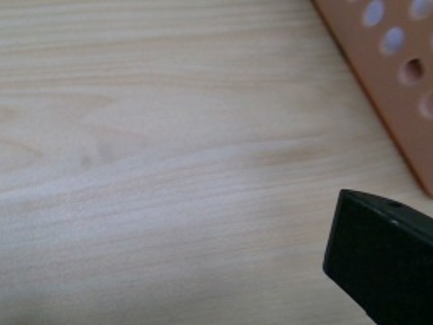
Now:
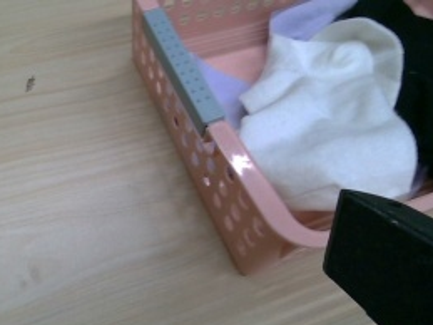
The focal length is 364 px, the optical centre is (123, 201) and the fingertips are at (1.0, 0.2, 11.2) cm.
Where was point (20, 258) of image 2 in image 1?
[84, 126]
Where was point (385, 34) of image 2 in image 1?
out of view
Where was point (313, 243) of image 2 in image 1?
out of view
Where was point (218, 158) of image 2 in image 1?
out of view
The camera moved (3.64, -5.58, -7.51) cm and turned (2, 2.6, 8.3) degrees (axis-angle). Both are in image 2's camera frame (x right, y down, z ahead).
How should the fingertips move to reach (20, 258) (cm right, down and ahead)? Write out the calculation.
Match in image 1: (84, 126)
Lens distortion: small
With the camera's turn undone = (84, 126) rotated by (-2, -2.6, -8.3) degrees = (58, 146)
Shift in y = 146 − 258 = -112 px
Pixels from centre = 146 − 201 = -55 px
Depth = (focal length × move down − pixels from centre × move ahead) ÷ shift = (364 × (-5.58) − (-55) × (-7.51)) ÷ (-112) = (-2031.12 − 413.05) ÷ (-112) = -2444.17 ÷ (-112) = 21.8 cm
Right of the camera = (x − centre x) × depth ÷ focal length = (20 − 123) × 21.8 ÷ 364 = -6.2 cm
Down from the camera = (y − centre y) × depth ÷ focal length = (258 − 201) × 21.8 ÷ 364 = 3.4 cm
From the fingertips = (right, down, depth) − fingertips = (-6.2, 3.4, 21.8) − (1.0, 0.2, 11.2) = (-7.2, 3.2, 10.6) cm
If I closed now, would that point be between the fingertips? no
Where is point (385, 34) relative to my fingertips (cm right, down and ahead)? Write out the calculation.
Match in image 1: out of view, so can't triangulate
Depth ≈ 23.3 cm
Right of the camera ≈ 16.9 cm
Down from the camera ≈ -10.8 cm
From the fingertips = (right, down, depth) − fingertips = (16.9, -10.8, 23.3) − (1.0, 0.2, 11.2) = (15.9, -11.0, 12.1) cm
If I closed now, would that point be between the fingertips? no
